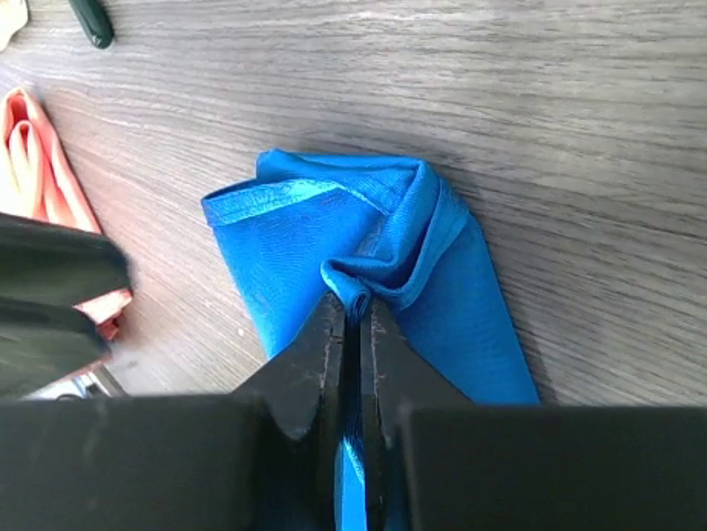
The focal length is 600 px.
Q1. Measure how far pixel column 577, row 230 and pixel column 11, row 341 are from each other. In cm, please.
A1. Approx. 12.6cm

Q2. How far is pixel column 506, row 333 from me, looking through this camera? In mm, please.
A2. Approx. 151mm

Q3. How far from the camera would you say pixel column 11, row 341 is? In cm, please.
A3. Approx. 13.1cm

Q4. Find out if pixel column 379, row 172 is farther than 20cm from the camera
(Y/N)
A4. N

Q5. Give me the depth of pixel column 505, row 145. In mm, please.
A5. Approx. 139mm

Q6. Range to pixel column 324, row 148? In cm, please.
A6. Approx. 19.5cm

